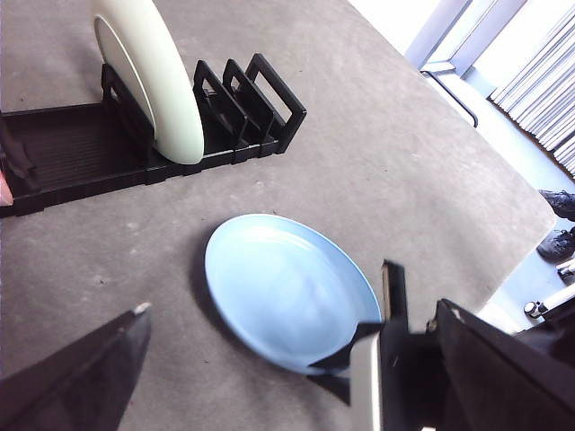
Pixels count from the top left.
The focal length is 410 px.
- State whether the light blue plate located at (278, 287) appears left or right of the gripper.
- Left.
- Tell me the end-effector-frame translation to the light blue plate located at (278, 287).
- Left: 0.7 inches, down: 6.2 inches, forward: 11.2 inches.
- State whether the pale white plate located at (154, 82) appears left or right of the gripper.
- Left.
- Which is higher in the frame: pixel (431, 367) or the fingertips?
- The fingertips.
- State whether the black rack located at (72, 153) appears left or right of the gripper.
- Left.
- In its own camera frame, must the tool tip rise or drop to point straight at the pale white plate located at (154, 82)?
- Up.
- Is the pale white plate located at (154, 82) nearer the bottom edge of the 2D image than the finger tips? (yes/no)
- No.
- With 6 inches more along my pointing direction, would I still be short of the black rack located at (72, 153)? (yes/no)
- Yes.
